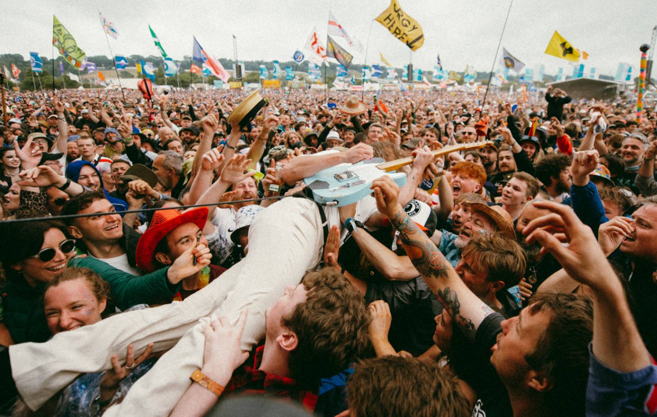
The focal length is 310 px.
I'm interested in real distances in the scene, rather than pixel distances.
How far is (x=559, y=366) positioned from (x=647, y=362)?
1.30 feet

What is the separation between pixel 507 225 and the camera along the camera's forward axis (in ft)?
9.51

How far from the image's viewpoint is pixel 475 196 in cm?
334

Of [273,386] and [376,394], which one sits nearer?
[376,394]

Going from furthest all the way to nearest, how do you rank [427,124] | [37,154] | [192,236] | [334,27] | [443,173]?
[334,27]
[427,124]
[37,154]
[443,173]
[192,236]

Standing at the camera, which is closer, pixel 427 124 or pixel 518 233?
pixel 518 233

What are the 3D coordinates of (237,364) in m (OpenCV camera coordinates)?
(-0.44, 0.77, 1.65)

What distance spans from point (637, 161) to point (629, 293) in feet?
16.6

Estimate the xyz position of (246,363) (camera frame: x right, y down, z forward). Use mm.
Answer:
(-496, 965, 2058)

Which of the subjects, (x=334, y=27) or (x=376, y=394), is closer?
(x=376, y=394)

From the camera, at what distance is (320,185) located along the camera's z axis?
2759mm

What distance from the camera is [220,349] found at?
163 centimetres

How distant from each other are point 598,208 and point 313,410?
9.88ft

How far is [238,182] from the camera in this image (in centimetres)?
310

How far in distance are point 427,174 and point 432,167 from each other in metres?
0.44

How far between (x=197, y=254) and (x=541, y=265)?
3.20m

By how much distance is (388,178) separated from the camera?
2.06 meters

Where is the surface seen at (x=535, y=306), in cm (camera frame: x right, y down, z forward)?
(101, 47, 146)

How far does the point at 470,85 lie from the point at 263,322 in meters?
78.7

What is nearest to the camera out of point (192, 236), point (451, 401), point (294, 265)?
point (451, 401)

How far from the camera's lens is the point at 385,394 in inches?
49.8

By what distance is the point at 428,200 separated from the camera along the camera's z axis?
402 centimetres

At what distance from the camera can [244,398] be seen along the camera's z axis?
1215 millimetres
